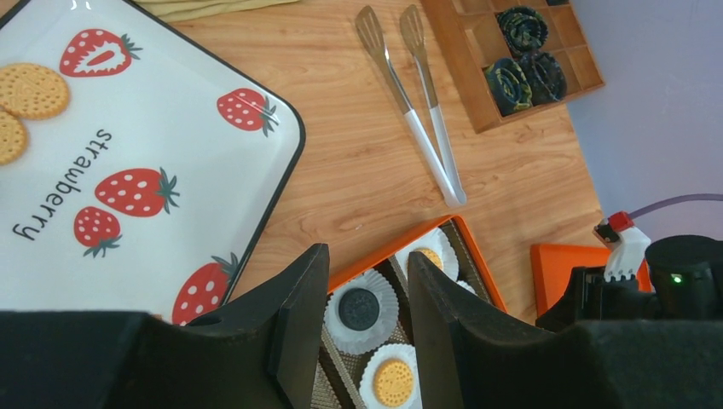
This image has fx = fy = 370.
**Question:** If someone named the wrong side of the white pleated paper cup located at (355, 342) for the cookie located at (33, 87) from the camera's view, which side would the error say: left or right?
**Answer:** right

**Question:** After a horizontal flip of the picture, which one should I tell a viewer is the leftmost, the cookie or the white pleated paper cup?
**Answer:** the white pleated paper cup

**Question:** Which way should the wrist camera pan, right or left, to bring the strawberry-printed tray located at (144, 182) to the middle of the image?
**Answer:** left

